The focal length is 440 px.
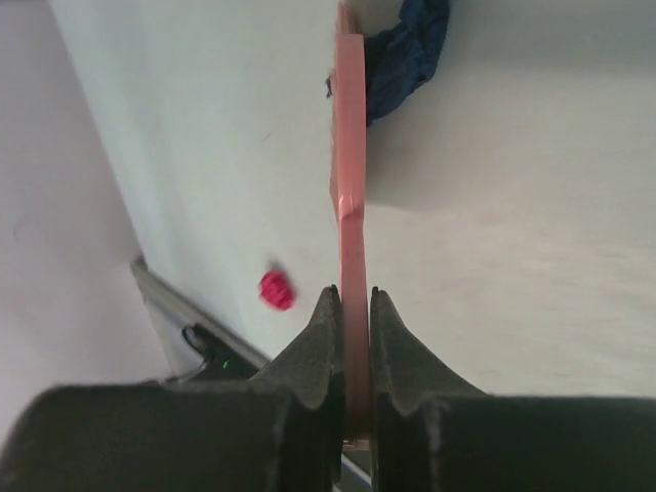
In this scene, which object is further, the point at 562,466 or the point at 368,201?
the point at 368,201

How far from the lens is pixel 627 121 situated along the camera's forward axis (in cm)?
15.0

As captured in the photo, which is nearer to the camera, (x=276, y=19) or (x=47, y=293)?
(x=276, y=19)

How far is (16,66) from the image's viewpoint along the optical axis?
57.8cm

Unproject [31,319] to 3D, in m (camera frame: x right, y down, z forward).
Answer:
(-0.438, 0.109, 0.689)

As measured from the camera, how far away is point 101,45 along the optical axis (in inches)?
18.53

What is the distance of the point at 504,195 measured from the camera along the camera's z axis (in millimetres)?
200

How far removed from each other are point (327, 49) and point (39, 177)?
55.5 cm

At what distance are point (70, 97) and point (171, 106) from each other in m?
0.310

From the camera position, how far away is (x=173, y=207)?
515 millimetres

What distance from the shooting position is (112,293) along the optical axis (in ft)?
2.507

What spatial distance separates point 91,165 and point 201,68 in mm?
412

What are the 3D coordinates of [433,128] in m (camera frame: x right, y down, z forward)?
(0.052, -0.058, 0.214)

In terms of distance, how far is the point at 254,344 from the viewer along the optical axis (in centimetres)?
51.2

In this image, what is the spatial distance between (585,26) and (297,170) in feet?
0.655

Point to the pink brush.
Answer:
(349,154)

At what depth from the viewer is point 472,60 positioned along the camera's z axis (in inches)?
7.27

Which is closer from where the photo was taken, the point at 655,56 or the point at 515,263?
the point at 655,56
